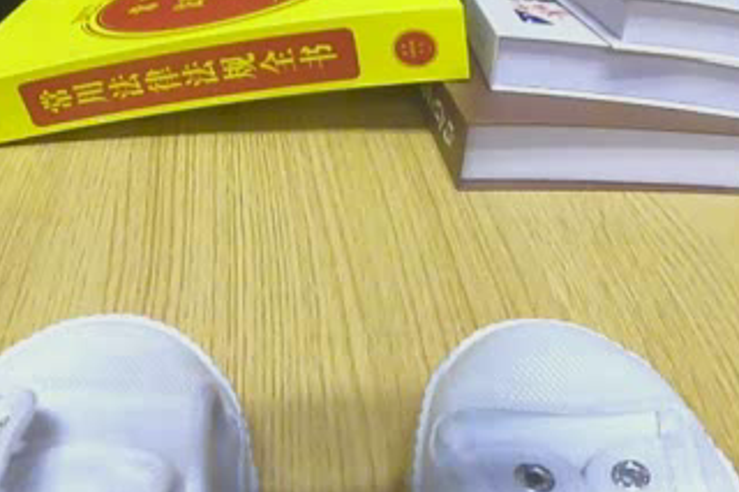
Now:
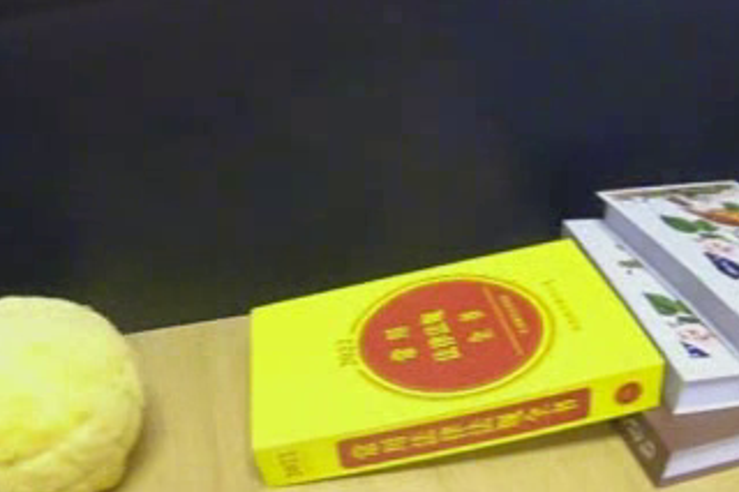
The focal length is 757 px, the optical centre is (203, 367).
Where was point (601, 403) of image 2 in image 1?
[374, 57]
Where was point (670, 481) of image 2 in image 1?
[481, 184]
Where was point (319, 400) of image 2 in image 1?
[27, 59]
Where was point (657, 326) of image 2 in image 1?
out of view
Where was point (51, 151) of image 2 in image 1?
out of view
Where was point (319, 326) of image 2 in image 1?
out of view
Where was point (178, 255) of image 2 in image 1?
out of view
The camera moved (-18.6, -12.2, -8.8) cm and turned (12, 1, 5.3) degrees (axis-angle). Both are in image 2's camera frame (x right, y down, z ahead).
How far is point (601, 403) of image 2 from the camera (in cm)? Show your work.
Match in image 1: (374, 57)
Lens distortion: too large to triangulate
Depth by eye ≈ 41.9 cm
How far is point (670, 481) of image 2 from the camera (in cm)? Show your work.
Match in image 1: (481, 184)
Lens distortion: too large to triangulate
Depth by eye ≈ 40.3 cm
